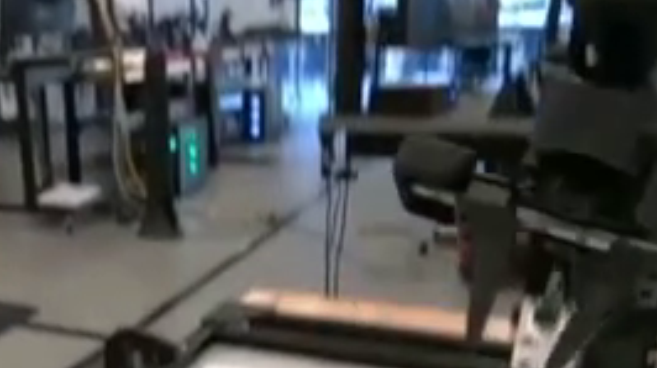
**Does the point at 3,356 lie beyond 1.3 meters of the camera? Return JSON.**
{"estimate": true}

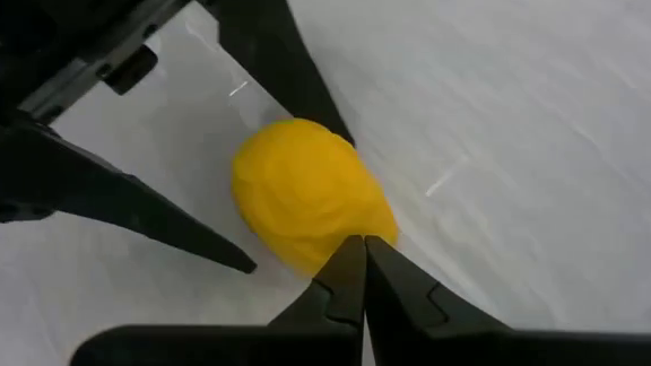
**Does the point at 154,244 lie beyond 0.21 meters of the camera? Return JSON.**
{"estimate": false}

